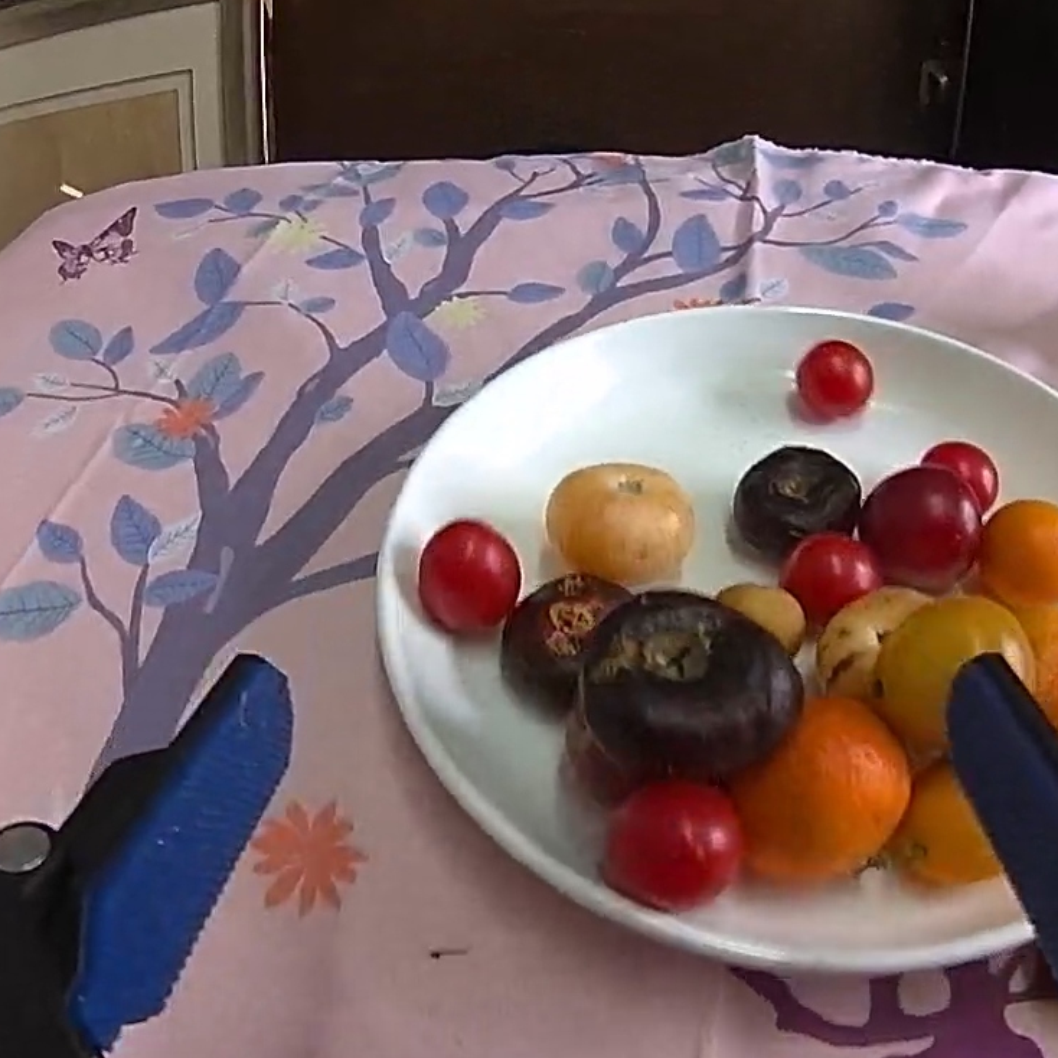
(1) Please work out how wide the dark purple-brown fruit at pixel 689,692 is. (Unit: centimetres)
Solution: roughly 4.4 centimetres
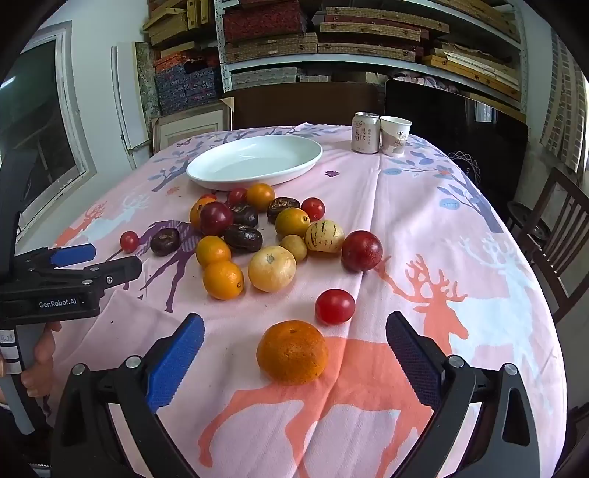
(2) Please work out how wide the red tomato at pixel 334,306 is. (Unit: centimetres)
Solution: roughly 3.1 centimetres
